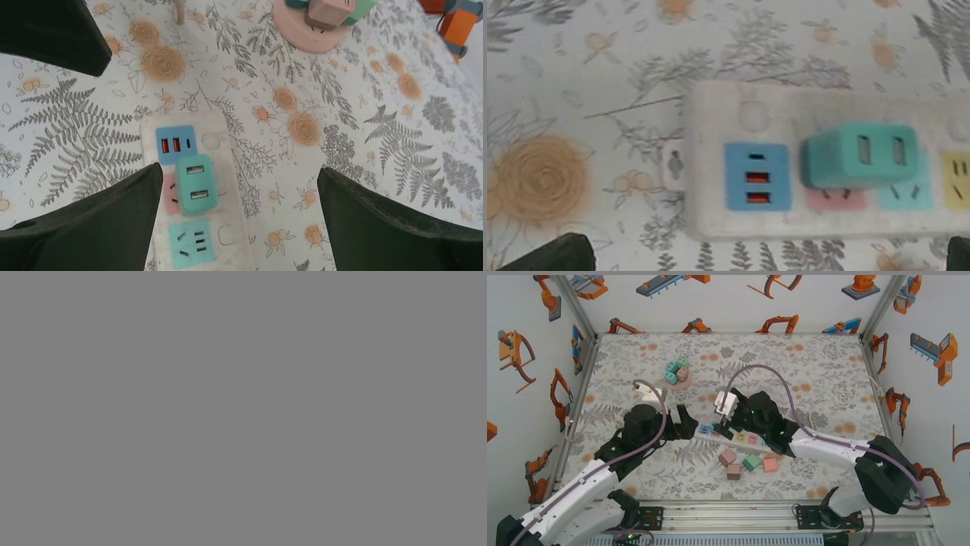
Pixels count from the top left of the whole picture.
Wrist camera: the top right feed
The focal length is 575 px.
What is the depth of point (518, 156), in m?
0.275
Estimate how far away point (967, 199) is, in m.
0.323
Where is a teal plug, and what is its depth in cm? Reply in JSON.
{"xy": [863, 156], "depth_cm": 25.2}
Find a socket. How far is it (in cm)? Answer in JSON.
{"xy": [783, 107], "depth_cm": 29.5}
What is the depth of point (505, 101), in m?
0.277
